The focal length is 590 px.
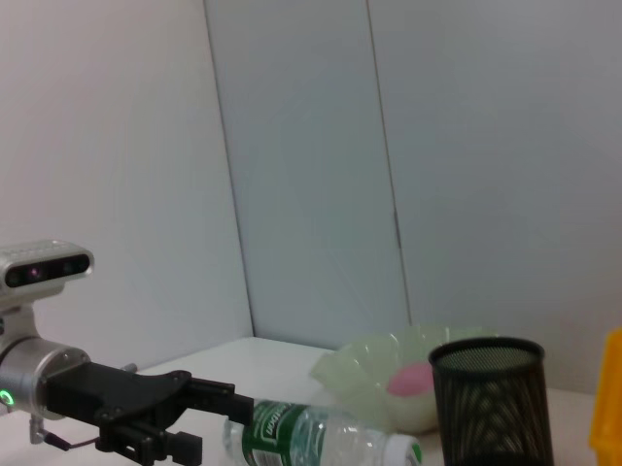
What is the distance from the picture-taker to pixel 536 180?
0.586 meters

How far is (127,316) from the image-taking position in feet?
3.015

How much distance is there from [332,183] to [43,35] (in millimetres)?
467

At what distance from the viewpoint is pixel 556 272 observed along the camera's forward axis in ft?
1.926

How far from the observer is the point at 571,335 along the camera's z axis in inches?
23.08

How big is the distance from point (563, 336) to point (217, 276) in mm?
597

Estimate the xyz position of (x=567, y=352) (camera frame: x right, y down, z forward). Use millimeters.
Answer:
(249, 119, 593)

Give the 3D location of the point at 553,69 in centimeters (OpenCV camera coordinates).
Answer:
(22.0, -15.5, 55.6)

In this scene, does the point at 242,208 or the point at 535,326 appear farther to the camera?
the point at 242,208

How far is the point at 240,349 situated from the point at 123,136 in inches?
15.24

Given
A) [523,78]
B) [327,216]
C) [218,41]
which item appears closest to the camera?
[523,78]

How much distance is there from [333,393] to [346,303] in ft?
0.900

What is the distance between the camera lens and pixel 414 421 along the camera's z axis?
0.532 meters

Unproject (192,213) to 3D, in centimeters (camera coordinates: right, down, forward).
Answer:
(-21.0, -3.6, 99.1)

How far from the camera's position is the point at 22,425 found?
748mm

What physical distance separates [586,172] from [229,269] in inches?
25.24

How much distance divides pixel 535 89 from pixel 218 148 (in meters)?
0.592

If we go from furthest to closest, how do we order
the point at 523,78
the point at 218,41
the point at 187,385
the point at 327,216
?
1. the point at 218,41
2. the point at 327,216
3. the point at 523,78
4. the point at 187,385

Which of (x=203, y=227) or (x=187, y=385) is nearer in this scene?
(x=187, y=385)

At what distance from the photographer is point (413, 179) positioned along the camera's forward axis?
2.325ft

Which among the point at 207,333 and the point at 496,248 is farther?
the point at 207,333

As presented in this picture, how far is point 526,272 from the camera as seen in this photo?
0.613 m

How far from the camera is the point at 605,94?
0.524 meters
